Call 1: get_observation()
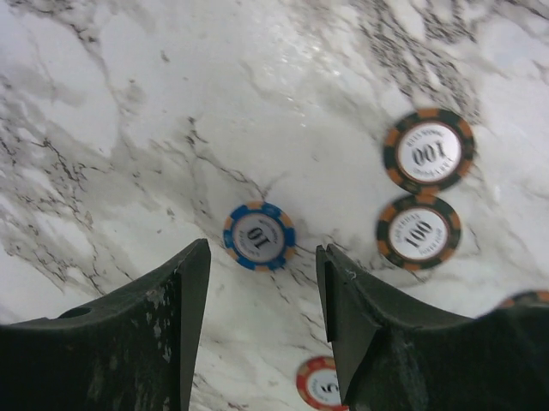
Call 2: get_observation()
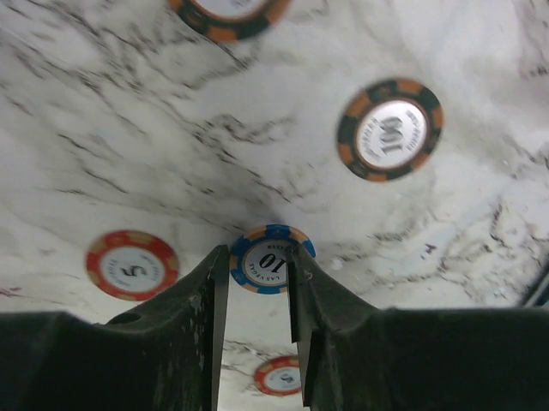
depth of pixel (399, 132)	13 cm
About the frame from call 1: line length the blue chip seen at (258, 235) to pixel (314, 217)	3 cm
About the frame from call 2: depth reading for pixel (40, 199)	13 cm
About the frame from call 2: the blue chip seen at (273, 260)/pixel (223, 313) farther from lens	The blue chip seen at (273, 260)
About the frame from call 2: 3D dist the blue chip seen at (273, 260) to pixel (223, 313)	4 cm
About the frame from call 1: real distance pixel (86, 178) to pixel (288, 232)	12 cm
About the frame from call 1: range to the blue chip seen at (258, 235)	18 cm
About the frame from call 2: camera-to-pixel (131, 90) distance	11 cm
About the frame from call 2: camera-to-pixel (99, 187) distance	13 cm
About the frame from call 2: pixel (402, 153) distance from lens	13 cm
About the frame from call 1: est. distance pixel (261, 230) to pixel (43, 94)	14 cm
